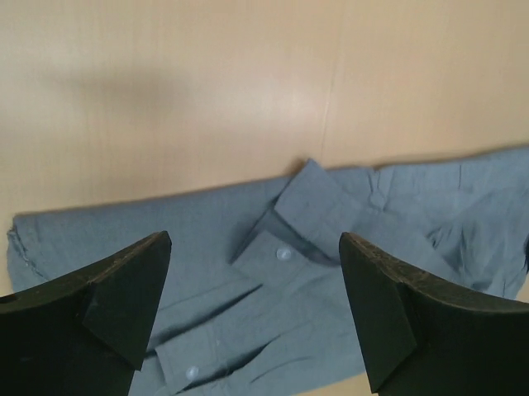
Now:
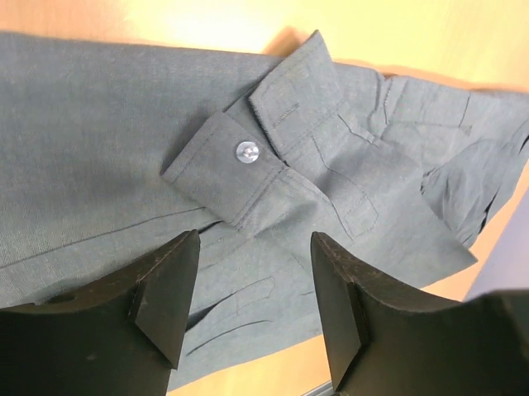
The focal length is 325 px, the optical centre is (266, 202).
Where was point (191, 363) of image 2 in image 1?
[255, 389]
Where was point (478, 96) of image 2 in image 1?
[471, 162]
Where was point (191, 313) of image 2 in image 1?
[251, 350]
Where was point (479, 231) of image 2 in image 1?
[526, 270]
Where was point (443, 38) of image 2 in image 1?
[425, 128]
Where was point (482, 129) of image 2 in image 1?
[488, 185]
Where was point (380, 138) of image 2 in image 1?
[383, 210]
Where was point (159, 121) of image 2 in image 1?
[220, 228]
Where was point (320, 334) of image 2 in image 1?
[363, 370]
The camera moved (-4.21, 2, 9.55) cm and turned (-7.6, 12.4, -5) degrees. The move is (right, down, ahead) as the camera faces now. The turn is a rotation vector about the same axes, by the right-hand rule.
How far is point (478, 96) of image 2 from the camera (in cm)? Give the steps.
Same point in image 1: (471, 162)
Lens distortion: small
With the camera's turn undone = (471, 162) rotated by (7.6, -12.4, 5) degrees = (390, 138)
Parallax in x = 390 - 478 = -88 px
Pixels from centre = 390 - 266 = 124 px
Depth = (focal length * move right - pixels from centre * move ahead) / parallax = (325 * (-4.21) - 124 * 9.55) / (-88) = (-1368.25 - 1184.2) / (-88) = -2552.45 / (-88) = 29.0 cm
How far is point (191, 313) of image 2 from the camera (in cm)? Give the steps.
Same point in image 1: (251, 350)
Lens distortion: small
With the camera's turn undone = (251, 350) rotated by (7.6, -12.4, 5) degrees = (170, 300)
Parallax in x = 170 - 191 = -21 px
Pixels from centre = 170 - 266 = -96 px
Depth = (focal length * move right - pixels from centre * move ahead) / parallax = (325 * (-4.21) - (-96) * 9.55) / (-21) = (-1368.25 - (-916.8)) / (-21) = -451.45 / (-21) = 21.5 cm
